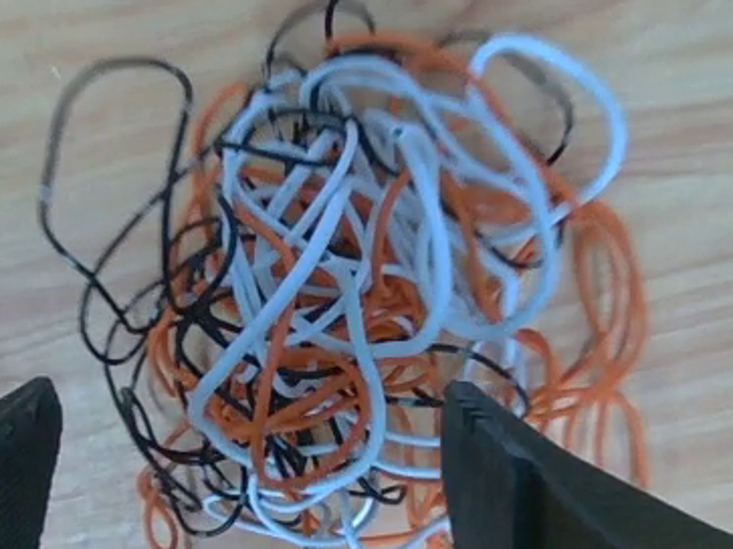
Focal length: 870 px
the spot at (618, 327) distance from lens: 0.22 m.
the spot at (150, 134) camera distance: 0.21 m.
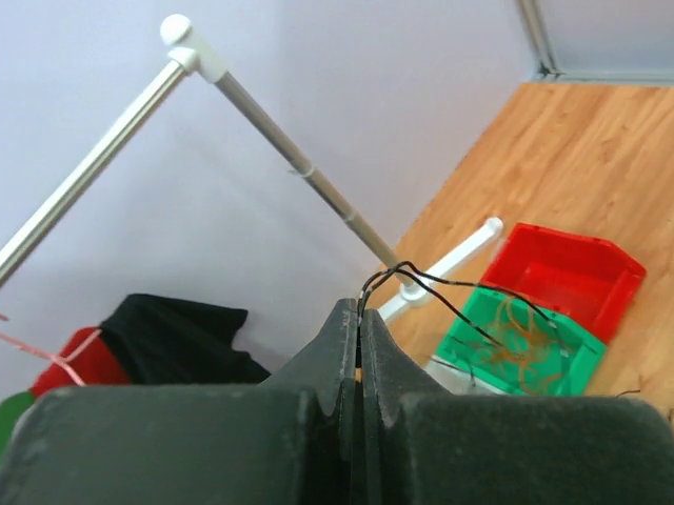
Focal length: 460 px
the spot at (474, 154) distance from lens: 0.94 m.
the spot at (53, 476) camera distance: 0.03 m.
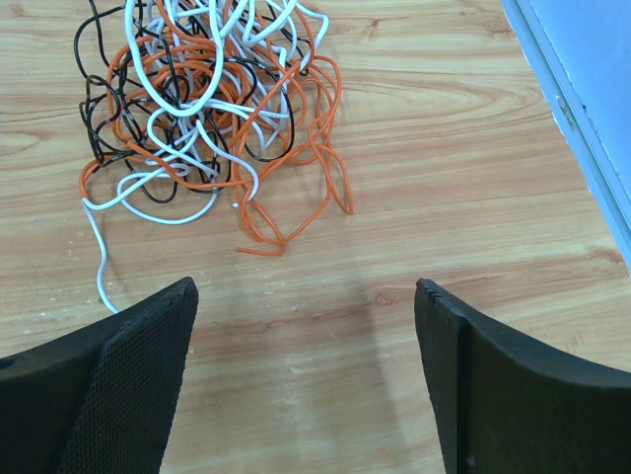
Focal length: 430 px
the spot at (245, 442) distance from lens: 0.17 m.
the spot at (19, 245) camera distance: 0.18 m.
